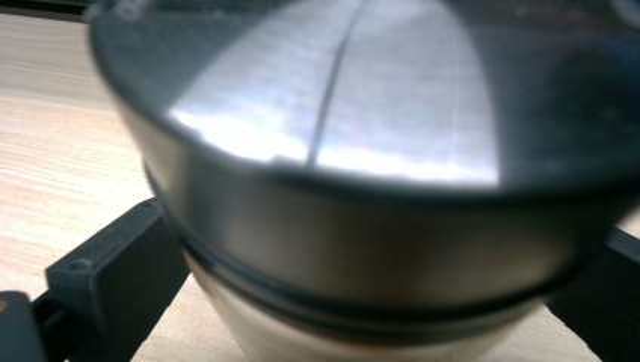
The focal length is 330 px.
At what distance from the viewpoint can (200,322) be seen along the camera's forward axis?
182mm

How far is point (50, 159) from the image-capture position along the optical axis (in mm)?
249

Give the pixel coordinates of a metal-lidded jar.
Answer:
[363,151]

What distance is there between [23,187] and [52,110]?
0.087 metres

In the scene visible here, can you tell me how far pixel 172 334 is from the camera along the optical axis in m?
0.178

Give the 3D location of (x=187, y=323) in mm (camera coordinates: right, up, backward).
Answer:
(-73, -79, -181)

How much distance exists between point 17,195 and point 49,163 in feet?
0.100

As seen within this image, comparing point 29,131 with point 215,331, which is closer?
point 215,331

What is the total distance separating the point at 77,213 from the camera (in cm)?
22.2

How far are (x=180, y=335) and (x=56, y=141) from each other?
197 mm

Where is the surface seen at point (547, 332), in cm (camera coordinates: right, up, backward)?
(12.4, -8.3, -17.7)

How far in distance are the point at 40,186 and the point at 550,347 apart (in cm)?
34.0

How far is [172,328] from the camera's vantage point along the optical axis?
0.589ft

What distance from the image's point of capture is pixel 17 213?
21.9cm

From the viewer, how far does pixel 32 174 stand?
240 mm

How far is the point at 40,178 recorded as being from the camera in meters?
0.238
